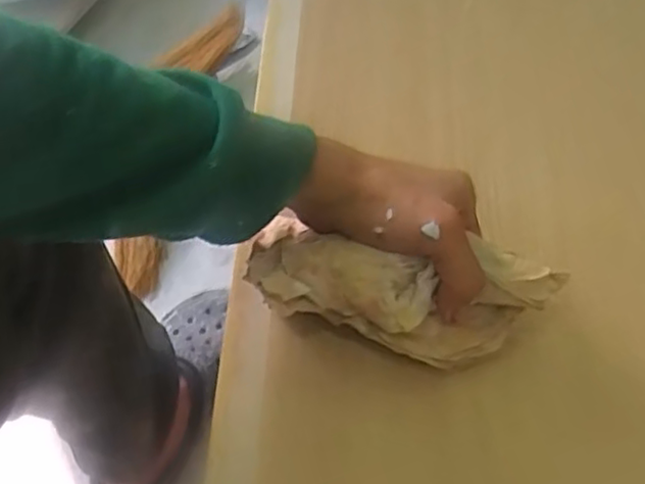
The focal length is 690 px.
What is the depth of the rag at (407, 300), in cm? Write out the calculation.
Opposite edges: (258, 234), (514, 322)
Real span ≈ 15.0 cm
Span in pixels = √((514 − 258)² + (322 − 234)²) = 271 px
Distance = focal length × real span / span in pixels = 690 × 15.0 / 271 = 38.2 cm
